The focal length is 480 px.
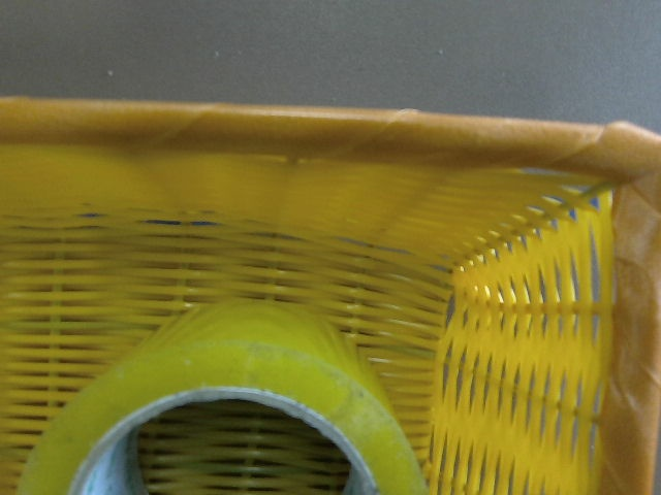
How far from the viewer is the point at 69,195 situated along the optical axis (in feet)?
0.47

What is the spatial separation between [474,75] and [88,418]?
16.4cm

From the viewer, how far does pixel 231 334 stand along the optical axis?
0.416 feet

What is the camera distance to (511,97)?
17.5 cm

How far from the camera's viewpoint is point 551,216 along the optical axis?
13.2cm

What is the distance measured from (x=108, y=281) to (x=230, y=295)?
4.2cm

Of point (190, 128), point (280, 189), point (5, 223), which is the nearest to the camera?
point (190, 128)

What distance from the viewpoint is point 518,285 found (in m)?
0.15

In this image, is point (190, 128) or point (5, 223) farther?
point (5, 223)

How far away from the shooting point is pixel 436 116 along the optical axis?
0.11 metres

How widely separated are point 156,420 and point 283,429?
0.147ft

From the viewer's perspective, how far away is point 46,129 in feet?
0.34

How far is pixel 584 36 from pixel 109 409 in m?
0.20

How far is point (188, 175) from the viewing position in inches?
4.94

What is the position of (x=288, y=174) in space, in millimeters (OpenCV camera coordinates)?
(-11, -18, 123)

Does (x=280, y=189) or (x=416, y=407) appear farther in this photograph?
(x=416, y=407)

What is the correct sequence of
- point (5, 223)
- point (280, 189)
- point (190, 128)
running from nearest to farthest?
point (190, 128) → point (280, 189) → point (5, 223)

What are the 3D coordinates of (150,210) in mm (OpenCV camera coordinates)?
(-59, -11, 156)

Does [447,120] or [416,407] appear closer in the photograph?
[447,120]

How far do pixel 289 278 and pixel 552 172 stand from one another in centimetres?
9.0

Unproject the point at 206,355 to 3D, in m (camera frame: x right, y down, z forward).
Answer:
(-0.031, 0.027, 0.119)

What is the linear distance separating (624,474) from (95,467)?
0.13 meters

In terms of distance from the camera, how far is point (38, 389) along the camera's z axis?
0.557ft
